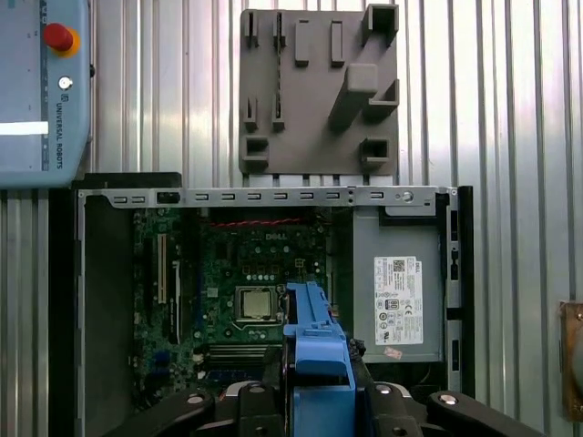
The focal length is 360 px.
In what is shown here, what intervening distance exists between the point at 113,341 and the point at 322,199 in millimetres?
271

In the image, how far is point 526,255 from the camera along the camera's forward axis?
47.9cm

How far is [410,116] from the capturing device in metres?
0.481

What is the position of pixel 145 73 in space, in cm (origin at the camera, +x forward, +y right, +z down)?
(47.2, -19.1, -19.8)

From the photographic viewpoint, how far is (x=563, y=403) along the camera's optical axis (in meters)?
0.473

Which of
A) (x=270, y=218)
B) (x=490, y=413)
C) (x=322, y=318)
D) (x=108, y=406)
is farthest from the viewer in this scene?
(x=108, y=406)

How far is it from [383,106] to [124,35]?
35.3 cm

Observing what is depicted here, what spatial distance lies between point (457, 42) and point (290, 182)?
0.297 meters

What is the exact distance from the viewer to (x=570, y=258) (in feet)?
1.569

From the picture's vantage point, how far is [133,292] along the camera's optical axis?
0.453 m

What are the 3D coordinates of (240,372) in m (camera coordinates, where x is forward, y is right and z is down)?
(0.444, -0.062, 0.184)

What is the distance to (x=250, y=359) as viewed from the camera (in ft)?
1.466

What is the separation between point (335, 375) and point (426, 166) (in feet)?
1.342

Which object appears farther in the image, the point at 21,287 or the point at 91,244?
the point at 21,287

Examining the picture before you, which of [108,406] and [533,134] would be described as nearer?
[108,406]

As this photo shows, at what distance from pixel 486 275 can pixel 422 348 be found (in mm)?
220

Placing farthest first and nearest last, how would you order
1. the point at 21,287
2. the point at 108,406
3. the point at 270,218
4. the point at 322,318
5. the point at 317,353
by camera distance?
the point at 21,287 → the point at 108,406 → the point at 270,218 → the point at 322,318 → the point at 317,353

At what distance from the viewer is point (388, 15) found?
0.446m

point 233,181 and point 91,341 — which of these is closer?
point 91,341

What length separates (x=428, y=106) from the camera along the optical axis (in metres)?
0.481

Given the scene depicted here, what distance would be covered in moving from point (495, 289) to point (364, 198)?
292 millimetres

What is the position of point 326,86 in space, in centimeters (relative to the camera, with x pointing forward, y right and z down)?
(47.0, 4.7, -17.8)

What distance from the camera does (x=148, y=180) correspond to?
32.7cm
